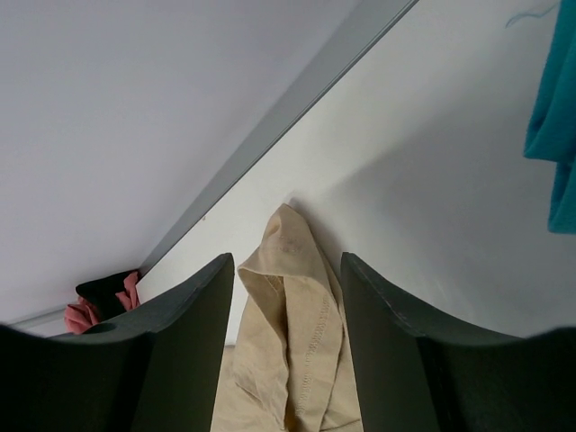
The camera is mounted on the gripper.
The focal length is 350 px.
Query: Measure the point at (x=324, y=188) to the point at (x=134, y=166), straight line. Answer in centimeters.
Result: 16.4 cm
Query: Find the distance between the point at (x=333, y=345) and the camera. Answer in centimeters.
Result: 21.1 cm
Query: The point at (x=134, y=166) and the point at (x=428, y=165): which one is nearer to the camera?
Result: the point at (x=428, y=165)
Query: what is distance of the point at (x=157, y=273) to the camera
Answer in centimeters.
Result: 54.0 cm
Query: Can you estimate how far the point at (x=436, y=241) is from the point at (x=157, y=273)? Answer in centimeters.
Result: 47.7 cm
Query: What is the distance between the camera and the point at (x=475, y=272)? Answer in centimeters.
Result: 14.2 cm
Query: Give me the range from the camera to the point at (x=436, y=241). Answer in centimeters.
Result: 15.3 cm
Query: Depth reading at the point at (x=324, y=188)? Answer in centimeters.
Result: 20.4 cm
